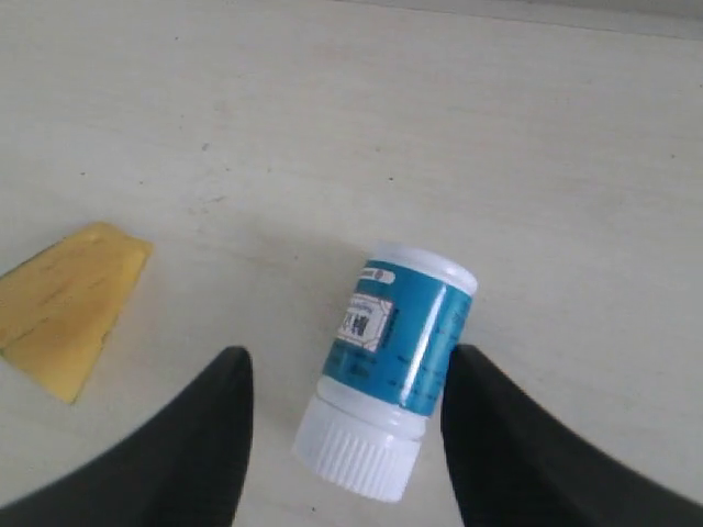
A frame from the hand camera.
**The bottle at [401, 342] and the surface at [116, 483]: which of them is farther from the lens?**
bottle at [401, 342]

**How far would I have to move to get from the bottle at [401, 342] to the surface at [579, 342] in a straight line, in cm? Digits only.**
6.2

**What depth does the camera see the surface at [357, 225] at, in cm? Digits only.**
21.0

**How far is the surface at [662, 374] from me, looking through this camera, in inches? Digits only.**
6.4

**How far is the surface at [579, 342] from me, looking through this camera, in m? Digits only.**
0.173

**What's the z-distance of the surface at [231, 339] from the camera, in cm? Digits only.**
21.0

